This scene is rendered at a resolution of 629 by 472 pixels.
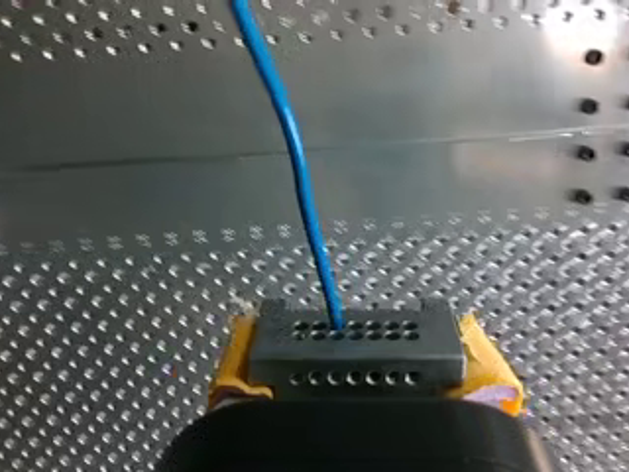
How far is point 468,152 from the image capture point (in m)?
0.39

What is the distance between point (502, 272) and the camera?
0.42 m

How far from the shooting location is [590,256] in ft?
1.36

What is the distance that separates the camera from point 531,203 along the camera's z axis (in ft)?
1.32

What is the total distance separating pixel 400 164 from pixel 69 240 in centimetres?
23.6

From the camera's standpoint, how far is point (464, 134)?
1.272ft

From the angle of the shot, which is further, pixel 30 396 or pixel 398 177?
pixel 30 396

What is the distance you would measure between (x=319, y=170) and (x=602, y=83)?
0.622 feet

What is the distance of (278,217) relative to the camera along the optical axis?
1.356 ft

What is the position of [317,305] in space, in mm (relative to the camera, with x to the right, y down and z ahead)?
(2, 52, 436)

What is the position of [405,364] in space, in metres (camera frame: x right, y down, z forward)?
(0.017, 0.024, 0.107)

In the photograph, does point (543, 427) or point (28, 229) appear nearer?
point (28, 229)

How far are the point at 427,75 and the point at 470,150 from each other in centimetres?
5.7

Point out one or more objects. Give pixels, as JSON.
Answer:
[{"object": "cable", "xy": [293, 148]}]

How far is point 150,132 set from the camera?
15.58 inches

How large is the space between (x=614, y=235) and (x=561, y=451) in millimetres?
190

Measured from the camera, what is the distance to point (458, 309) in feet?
1.42

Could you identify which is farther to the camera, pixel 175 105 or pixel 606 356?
pixel 606 356
